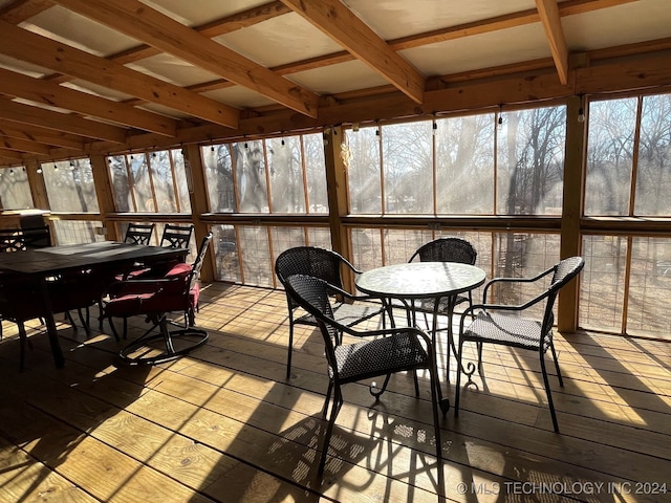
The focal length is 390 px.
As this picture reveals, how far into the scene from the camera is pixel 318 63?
303cm

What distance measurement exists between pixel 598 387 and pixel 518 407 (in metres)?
0.58

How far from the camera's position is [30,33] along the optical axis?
2.76m

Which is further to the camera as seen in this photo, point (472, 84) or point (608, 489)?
point (472, 84)

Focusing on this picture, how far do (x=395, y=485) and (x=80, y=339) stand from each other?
3.35 metres

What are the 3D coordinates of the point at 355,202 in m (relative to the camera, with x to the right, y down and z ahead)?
(0.22, -0.52, 4.16)

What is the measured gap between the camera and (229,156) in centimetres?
489

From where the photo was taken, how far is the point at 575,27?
2.43 metres

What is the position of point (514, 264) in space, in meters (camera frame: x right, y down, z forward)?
(1.58, 0.12, 3.41)

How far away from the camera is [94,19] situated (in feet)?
7.39

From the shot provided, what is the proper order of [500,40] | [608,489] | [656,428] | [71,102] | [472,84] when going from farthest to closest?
[71,102], [472,84], [500,40], [656,428], [608,489]

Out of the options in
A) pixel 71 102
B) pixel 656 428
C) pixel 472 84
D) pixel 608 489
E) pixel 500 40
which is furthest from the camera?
pixel 71 102

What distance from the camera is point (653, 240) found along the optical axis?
2.83 m

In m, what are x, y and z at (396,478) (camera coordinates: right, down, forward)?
(0.28, 1.03, 1.74)

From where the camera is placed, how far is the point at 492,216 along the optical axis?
3.38 metres

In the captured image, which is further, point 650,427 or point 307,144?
point 307,144

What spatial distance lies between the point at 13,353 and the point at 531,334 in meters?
4.12

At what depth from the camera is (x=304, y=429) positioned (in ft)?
6.98

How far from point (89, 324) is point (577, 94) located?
192 inches

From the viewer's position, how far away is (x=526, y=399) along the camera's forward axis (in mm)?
2275

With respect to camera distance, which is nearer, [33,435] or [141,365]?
[33,435]

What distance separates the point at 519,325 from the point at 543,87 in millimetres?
1847

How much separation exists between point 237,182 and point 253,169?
34cm
